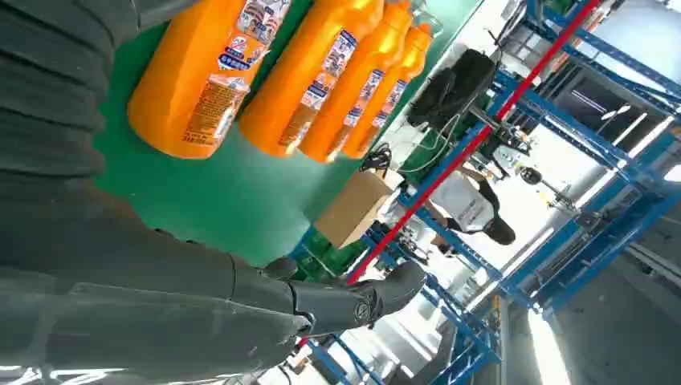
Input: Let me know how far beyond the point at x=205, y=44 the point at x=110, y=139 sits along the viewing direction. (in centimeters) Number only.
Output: 5.4
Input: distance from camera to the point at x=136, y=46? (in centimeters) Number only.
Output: 29.4
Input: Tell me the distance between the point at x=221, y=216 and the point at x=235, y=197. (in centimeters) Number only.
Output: 4.4
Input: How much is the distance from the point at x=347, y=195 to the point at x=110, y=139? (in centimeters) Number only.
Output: 75.8
